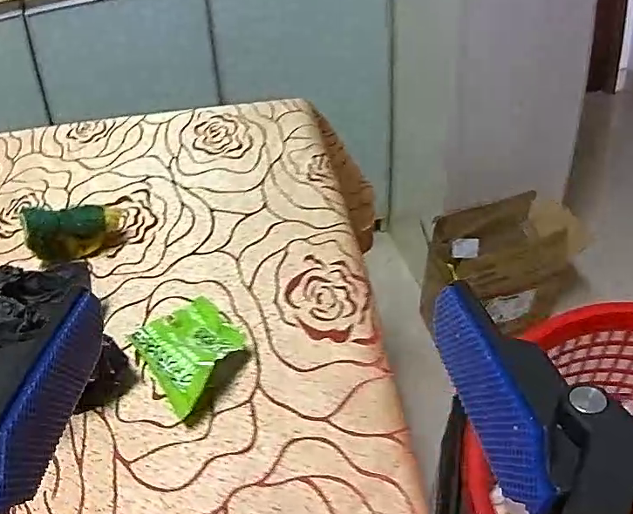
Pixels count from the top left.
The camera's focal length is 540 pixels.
As for point [207, 54] and point [416, 227], the farther away is point [416, 227].
Seen from the camera, point [363, 77] lies at a depth of 1.11 m.
From where the picture was taken, point [399, 363] is about 1.12 m away.
Point [405, 240] is at a depth of 1.32 m.
distance from point [416, 227] to point [405, 240] is roughly 0.09 m
A string stretched from point [484, 292] to point [181, 82] would measure 0.73 m.
The camera depth at point [181, 82] is 1.01 m.
